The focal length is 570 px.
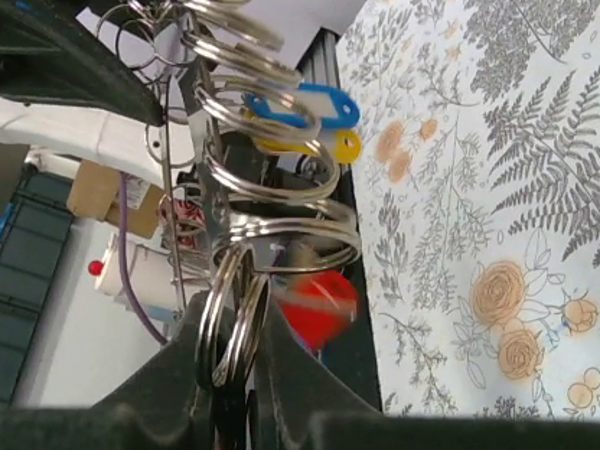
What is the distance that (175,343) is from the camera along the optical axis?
0.104 metres

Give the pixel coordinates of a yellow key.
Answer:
(346, 146)

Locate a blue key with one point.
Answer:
(297, 110)

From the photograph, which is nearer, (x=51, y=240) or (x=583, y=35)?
(x=583, y=35)

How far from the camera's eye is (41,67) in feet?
0.644

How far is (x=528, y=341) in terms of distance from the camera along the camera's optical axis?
31.0 cm

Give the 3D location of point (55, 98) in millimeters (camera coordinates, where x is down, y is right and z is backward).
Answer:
(-45, -87, -195)

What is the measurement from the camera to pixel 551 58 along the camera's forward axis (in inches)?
14.64

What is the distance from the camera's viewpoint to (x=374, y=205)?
1.648 feet

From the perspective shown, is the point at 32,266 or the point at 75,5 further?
the point at 32,266

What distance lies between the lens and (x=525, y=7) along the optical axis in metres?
0.414

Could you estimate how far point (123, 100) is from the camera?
0.568 ft

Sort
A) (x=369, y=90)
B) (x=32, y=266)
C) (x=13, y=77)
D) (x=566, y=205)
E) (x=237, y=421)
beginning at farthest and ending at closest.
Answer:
(x=32, y=266)
(x=369, y=90)
(x=566, y=205)
(x=13, y=77)
(x=237, y=421)

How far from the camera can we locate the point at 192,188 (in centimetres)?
50.9

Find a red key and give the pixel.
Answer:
[319, 305]

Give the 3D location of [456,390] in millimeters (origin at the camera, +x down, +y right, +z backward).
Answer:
(97, 91, -341)

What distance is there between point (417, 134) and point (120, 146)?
25.7 centimetres

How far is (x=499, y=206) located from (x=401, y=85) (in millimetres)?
212

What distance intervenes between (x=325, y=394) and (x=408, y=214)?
380mm

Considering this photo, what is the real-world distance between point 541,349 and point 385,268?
0.163 m
